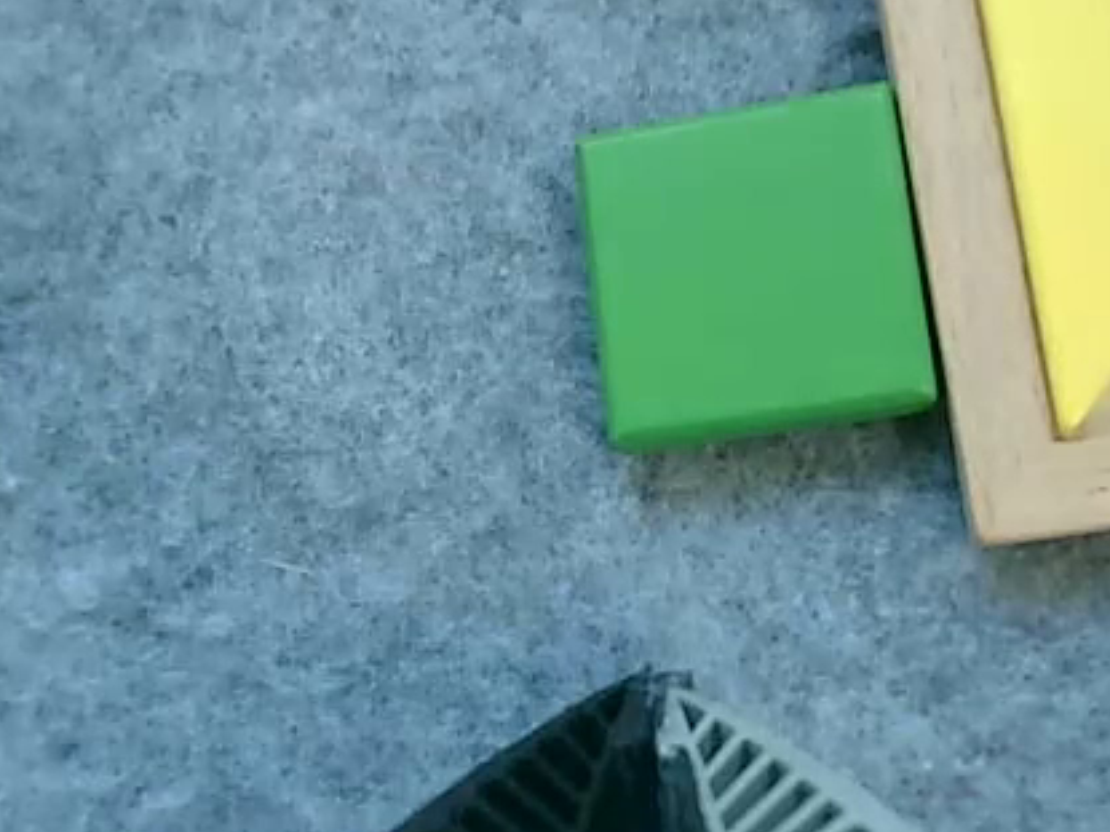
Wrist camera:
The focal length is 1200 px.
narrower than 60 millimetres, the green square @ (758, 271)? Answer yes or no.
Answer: yes
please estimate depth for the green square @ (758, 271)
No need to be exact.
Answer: The camera is 5 inches from the green square @ (758, 271).
